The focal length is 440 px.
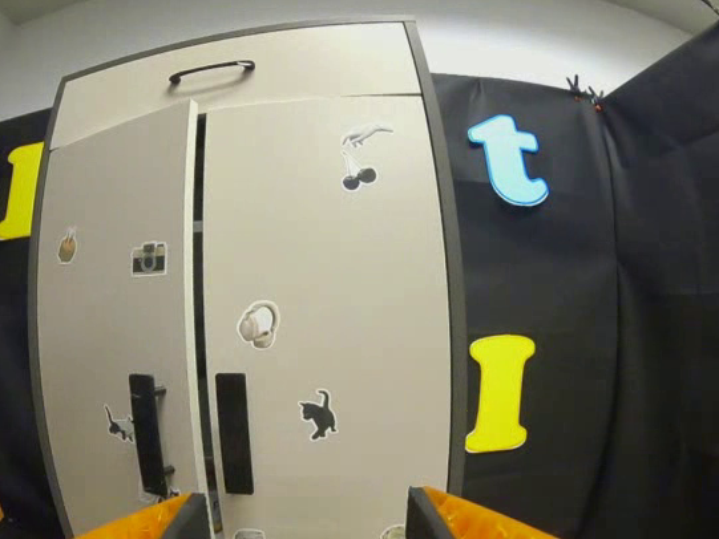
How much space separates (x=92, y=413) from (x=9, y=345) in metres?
0.600

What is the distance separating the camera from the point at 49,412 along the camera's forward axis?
15.52 inches

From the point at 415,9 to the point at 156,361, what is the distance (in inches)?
58.75

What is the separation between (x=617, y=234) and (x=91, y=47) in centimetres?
182.2

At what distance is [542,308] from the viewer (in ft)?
3.252

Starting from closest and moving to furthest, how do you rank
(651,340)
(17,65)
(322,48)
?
(322,48) < (651,340) < (17,65)

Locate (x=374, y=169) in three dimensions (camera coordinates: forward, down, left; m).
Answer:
(0.458, -0.125, -0.018)

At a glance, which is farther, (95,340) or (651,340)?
(651,340)

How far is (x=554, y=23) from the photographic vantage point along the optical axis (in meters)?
1.295

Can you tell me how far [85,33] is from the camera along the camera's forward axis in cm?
110.5

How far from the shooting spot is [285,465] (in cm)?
39.8

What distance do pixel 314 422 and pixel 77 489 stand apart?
327 millimetres

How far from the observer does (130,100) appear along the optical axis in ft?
1.557

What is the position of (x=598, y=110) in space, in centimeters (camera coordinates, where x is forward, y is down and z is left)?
(112.8, -58.4, -78.0)

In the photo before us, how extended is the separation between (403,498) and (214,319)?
30.2cm

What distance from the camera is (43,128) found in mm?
856

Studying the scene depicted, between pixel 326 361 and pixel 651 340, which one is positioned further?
pixel 651 340

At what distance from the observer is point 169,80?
19.04 inches

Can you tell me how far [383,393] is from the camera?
416 millimetres

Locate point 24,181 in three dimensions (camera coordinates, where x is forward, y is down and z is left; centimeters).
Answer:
(80.4, -27.9, 82.0)

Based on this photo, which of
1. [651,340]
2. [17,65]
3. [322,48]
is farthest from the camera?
[17,65]

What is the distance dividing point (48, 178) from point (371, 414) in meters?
0.528

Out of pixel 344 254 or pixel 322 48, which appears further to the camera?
pixel 322 48
